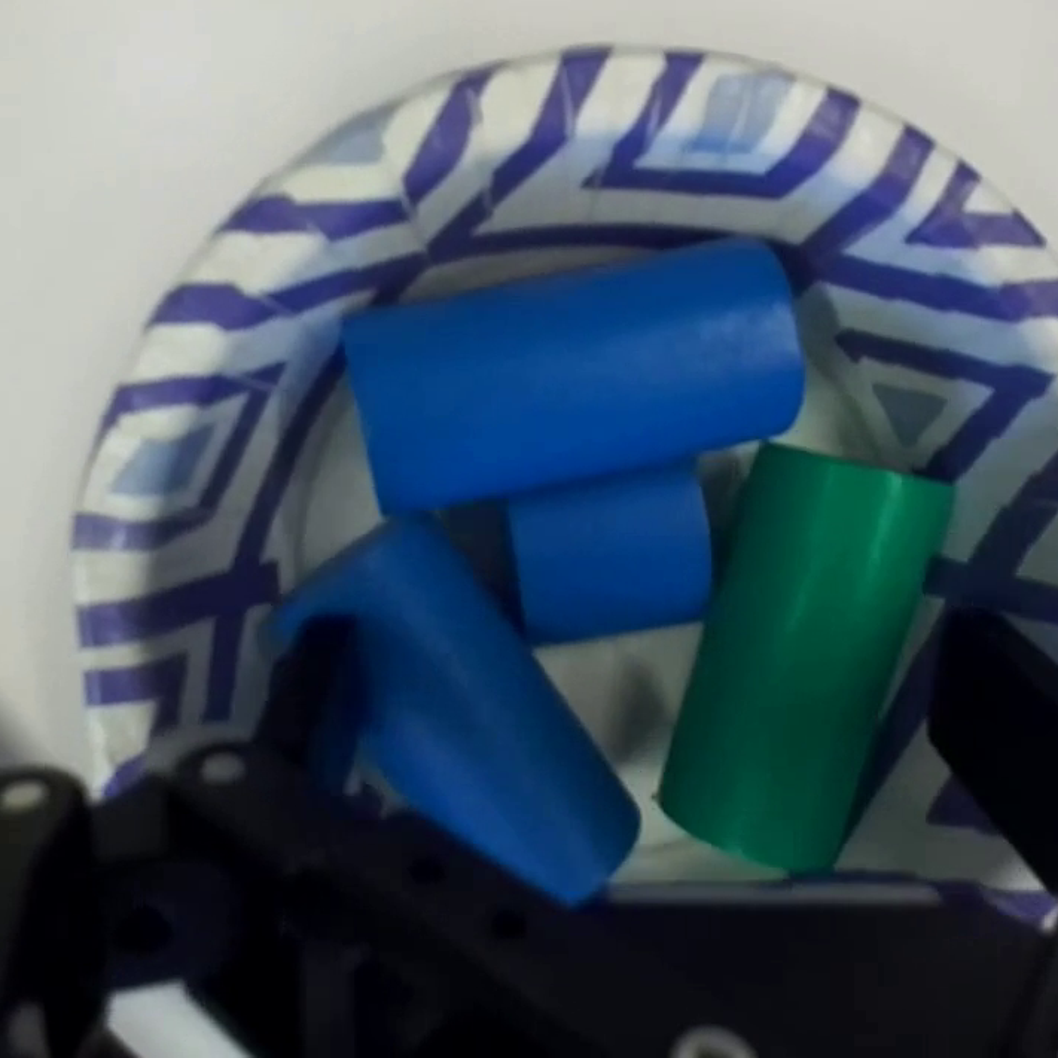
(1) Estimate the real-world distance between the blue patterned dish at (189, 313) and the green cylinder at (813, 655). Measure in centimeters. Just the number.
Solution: 10
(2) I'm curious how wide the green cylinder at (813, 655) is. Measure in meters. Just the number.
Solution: 0.03
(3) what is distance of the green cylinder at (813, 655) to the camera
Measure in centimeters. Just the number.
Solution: 16
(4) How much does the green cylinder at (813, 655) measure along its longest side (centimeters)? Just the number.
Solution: 6
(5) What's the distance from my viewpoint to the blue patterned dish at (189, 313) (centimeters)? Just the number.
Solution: 14
